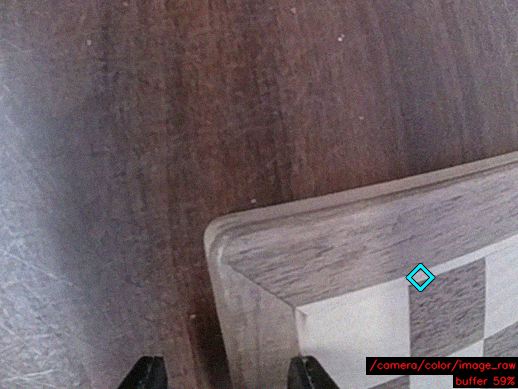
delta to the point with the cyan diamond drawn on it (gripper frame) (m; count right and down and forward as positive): 0.05, -0.02, 0.01
